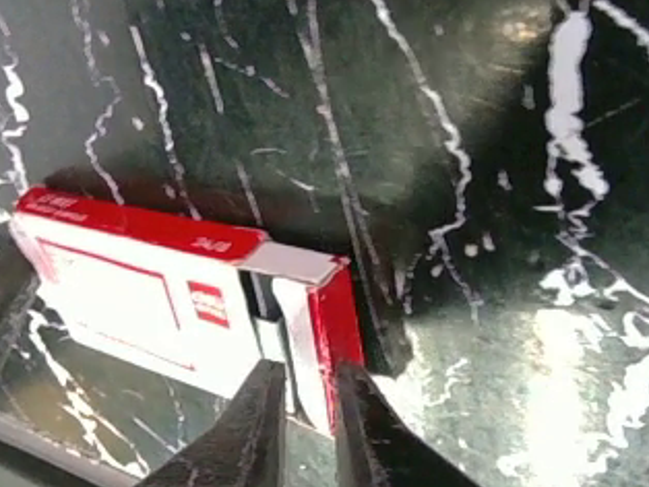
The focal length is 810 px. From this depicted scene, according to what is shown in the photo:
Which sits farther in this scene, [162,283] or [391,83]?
[162,283]

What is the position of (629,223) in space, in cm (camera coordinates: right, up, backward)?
(4.2, 0.3, -11.2)

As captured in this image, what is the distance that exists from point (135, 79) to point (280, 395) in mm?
65

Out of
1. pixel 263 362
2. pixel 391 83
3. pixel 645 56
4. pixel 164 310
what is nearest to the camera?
pixel 645 56

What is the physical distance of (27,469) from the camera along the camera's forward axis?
337 mm

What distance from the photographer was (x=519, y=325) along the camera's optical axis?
5.26 inches

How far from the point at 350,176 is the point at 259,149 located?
18mm

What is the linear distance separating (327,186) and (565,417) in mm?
58

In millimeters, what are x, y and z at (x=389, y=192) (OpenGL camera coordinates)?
(11, 8, -133)

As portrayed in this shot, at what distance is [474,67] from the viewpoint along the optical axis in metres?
0.111

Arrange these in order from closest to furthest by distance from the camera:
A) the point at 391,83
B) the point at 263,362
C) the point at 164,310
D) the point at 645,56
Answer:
the point at 645,56, the point at 391,83, the point at 263,362, the point at 164,310

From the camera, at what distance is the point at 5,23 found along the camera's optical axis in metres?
0.161

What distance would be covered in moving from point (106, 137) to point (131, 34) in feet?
0.094

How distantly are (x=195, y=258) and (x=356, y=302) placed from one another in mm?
31

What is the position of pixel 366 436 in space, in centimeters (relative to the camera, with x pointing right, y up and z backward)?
(0.5, -2.5, -10.3)

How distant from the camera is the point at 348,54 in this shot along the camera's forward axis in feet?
0.397

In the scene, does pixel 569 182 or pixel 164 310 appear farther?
pixel 164 310

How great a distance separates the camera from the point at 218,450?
9.8 centimetres

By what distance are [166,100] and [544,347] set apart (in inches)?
3.14

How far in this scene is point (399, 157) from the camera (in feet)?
0.416

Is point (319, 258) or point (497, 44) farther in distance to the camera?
point (319, 258)

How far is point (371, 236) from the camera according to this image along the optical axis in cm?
14.1

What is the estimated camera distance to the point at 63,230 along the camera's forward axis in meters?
0.172
